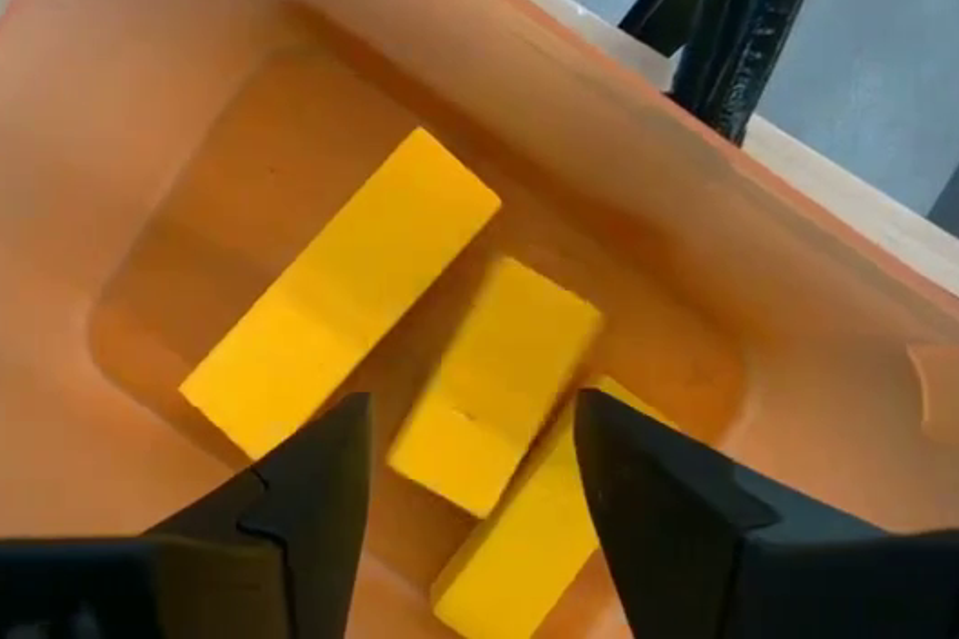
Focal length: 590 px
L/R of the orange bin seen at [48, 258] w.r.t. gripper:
Left
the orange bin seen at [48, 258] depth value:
150 mm
